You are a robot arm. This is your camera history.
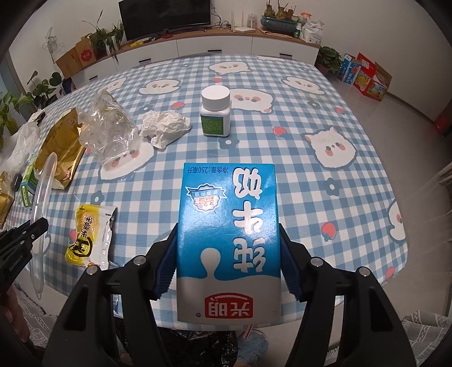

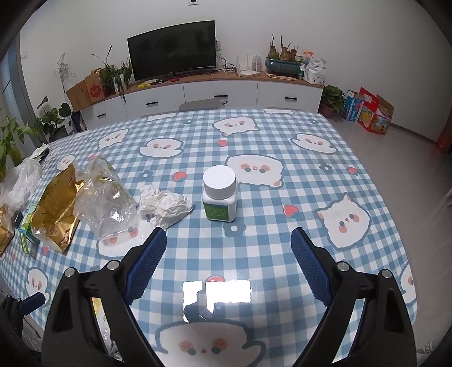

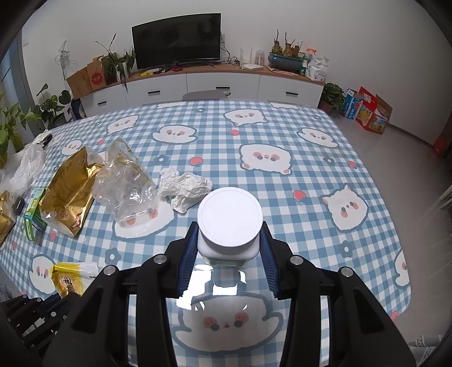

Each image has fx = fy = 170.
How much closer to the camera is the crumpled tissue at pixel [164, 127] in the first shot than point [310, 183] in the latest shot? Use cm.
6.4cm
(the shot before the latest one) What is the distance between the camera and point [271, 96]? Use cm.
124.4cm
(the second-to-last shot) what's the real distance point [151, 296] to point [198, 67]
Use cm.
148.7cm
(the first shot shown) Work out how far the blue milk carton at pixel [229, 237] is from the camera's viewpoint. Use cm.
10.0cm
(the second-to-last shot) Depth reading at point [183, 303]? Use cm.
15.8cm
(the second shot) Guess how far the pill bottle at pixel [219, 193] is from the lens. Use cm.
18.9cm
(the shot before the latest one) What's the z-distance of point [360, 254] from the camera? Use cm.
18.5cm
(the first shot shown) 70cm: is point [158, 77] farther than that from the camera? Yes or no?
no
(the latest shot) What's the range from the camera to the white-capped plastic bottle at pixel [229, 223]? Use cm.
9.4cm
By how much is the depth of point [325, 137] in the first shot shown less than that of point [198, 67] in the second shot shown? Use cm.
90.6cm
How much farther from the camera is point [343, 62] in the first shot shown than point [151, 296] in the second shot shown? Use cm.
103.7cm
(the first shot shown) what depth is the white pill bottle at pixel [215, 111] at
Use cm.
21.2cm
